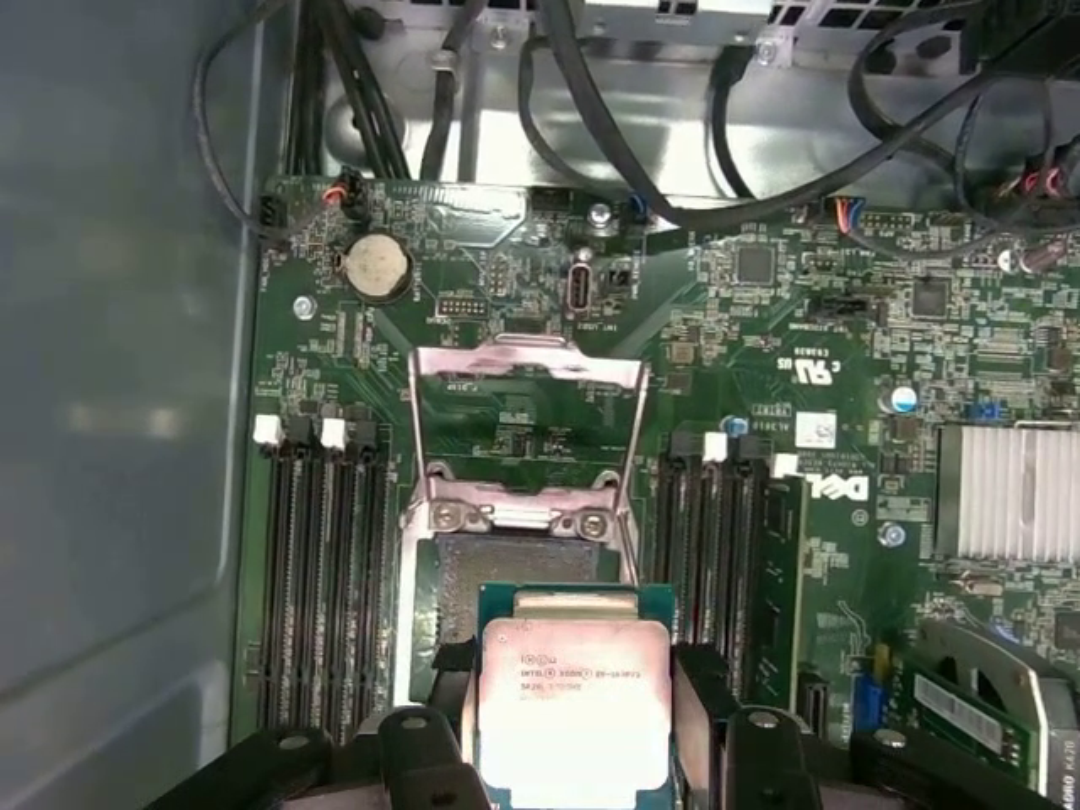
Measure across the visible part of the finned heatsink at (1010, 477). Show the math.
Actual size ~ 4.2 cm
Edges: (1007, 559), (1012, 427)
Apparent size = sqrt((1012 - 1007)**2 + (559 - 427)**2) = 132 px
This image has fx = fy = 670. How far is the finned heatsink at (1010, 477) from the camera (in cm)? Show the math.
Distance = focal length * actual size / apparent size = 670 * 4.2 / 132 = 21.3 cm
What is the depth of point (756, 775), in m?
0.09
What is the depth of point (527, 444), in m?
0.22
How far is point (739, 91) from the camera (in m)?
0.23
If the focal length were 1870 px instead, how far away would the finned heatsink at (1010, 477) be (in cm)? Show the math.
Distance = focal length * actual size / apparent size = 1870 * 4.2 / 132 = 59.5 cm
